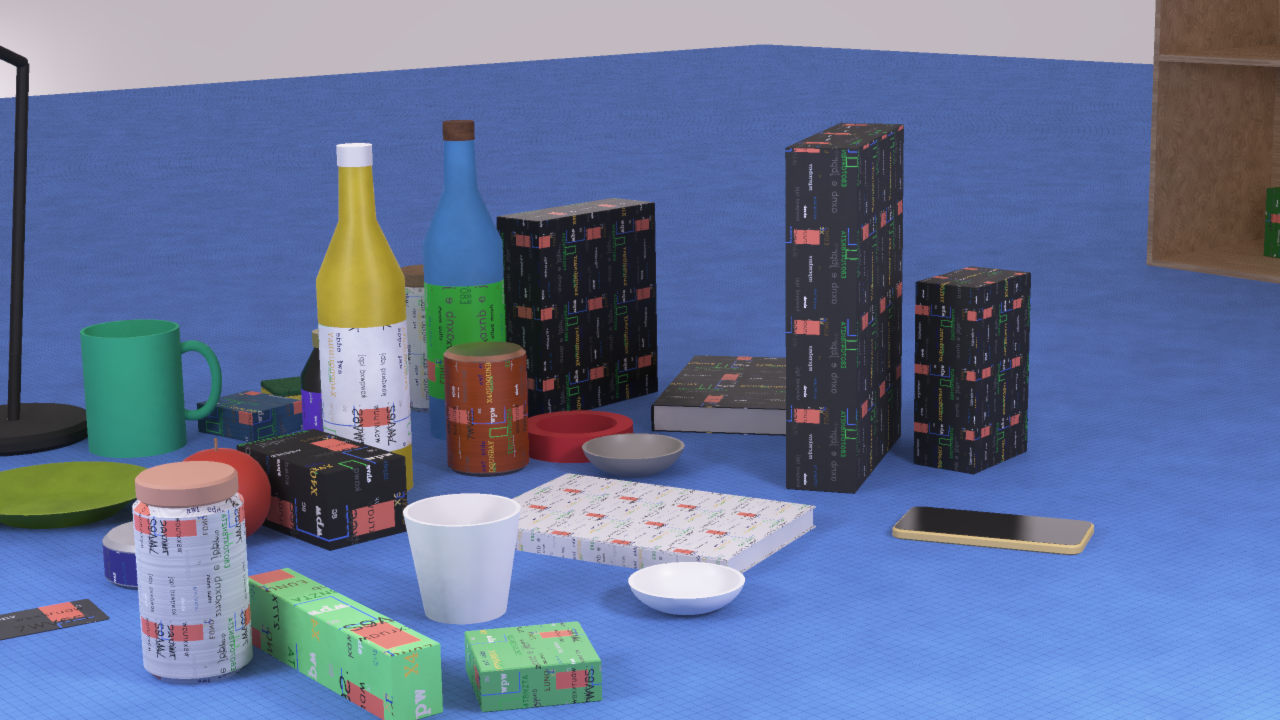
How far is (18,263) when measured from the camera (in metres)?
2.00

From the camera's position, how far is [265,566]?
62.88 inches

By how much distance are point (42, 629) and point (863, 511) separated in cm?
66.3

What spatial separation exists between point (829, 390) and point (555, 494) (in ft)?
0.82

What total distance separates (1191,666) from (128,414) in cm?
102.4

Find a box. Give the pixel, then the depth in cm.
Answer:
(971,368), 180.4 cm

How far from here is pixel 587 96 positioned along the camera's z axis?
5.76 meters

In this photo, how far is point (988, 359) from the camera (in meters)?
1.82

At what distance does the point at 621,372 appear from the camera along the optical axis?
83.25 inches

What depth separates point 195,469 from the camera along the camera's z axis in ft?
4.47

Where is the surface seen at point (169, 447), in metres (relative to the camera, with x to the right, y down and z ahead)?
(-0.444, 0.083, 1.947)

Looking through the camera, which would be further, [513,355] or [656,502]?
[513,355]

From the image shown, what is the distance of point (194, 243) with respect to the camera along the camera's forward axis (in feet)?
10.58

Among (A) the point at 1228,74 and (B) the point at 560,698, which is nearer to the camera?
(B) the point at 560,698

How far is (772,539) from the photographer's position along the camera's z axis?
1.61 m

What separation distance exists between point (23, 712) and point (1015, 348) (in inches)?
36.97

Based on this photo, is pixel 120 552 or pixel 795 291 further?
pixel 795 291

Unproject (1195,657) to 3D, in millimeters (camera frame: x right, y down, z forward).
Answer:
(368, 197, 1368)
